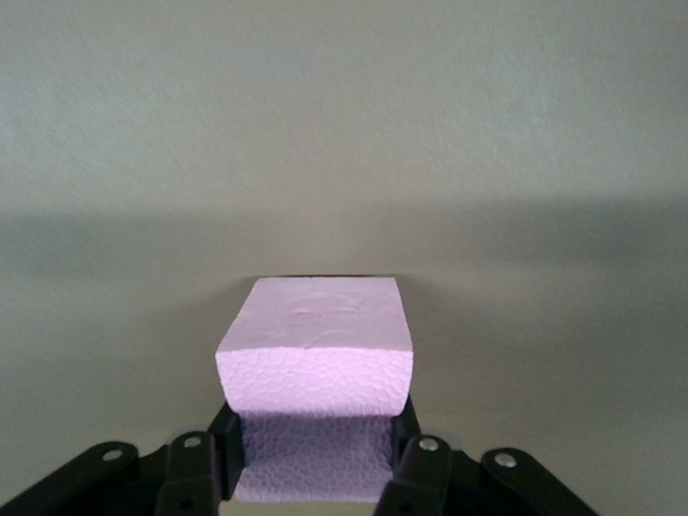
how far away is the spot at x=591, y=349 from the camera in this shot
approx. 20.8 cm
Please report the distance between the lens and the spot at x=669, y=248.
approx. 19.8 cm
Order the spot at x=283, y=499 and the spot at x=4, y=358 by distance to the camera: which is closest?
the spot at x=283, y=499
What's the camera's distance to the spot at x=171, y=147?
approx. 18.1 cm
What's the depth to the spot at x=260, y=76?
approx. 17.6 cm
